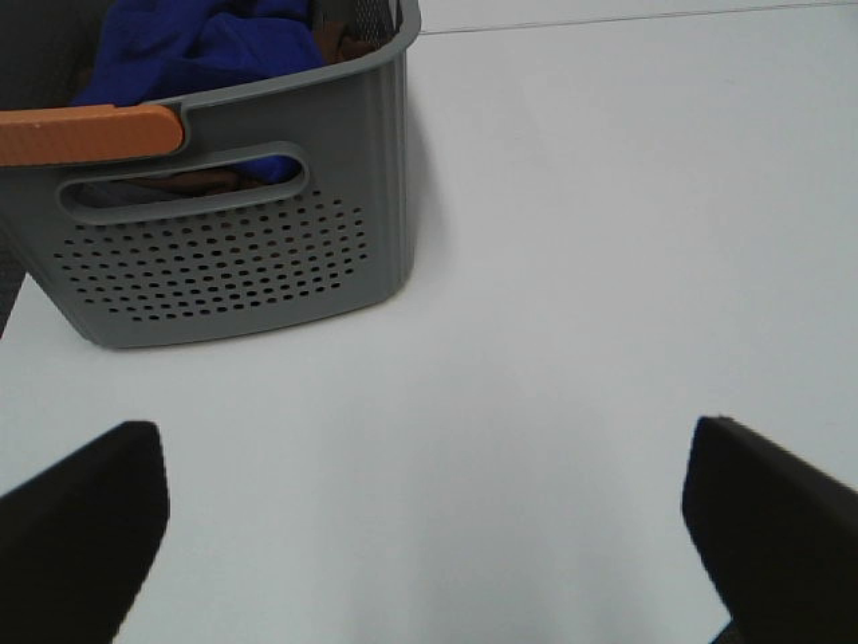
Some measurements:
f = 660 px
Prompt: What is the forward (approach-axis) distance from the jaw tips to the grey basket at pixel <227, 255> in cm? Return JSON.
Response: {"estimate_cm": 26.1}

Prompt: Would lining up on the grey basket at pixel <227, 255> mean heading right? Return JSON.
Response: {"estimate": false}

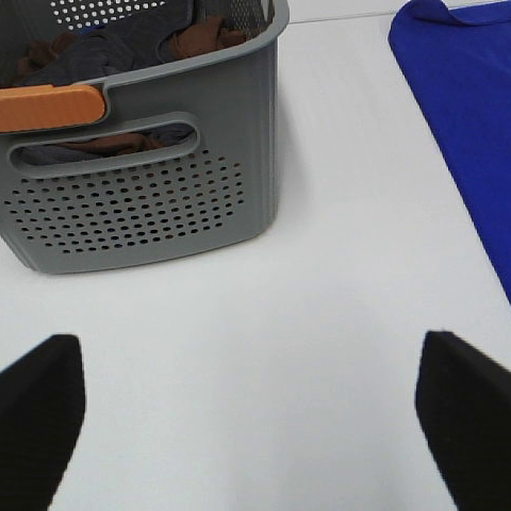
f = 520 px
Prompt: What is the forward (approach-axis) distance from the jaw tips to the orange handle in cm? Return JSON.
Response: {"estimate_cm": 20.3}

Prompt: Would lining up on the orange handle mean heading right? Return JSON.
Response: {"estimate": false}

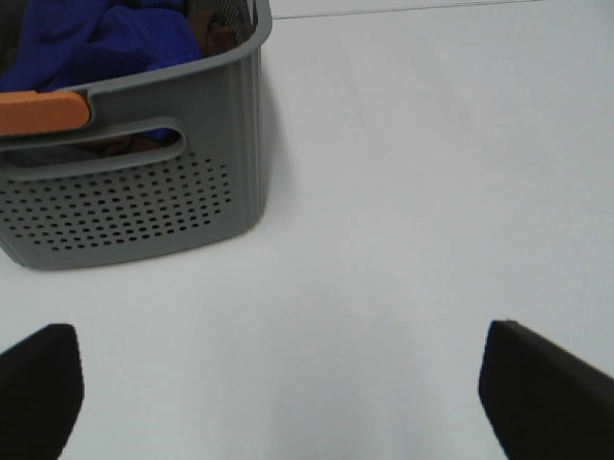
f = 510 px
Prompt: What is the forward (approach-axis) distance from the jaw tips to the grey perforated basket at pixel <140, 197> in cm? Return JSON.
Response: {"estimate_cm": 26.5}

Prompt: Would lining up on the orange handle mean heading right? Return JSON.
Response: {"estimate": false}

